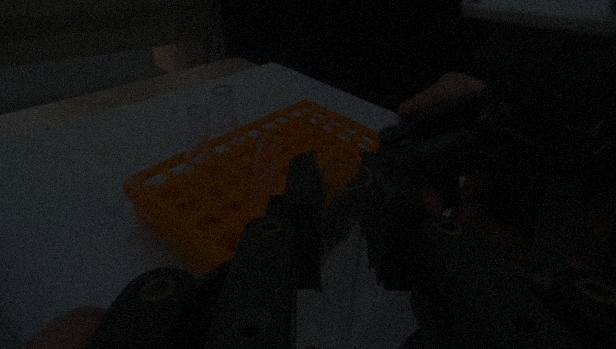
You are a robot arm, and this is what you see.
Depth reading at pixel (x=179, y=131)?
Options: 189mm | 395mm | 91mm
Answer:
395mm
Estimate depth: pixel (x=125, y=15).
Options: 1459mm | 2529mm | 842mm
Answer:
1459mm
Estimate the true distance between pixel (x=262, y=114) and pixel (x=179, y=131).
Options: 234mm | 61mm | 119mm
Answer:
119mm
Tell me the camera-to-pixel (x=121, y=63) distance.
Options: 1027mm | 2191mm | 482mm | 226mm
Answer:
2191mm
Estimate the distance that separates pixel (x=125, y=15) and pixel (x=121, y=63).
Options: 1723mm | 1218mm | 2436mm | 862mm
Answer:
862mm
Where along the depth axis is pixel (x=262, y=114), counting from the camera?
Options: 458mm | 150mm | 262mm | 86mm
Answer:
458mm
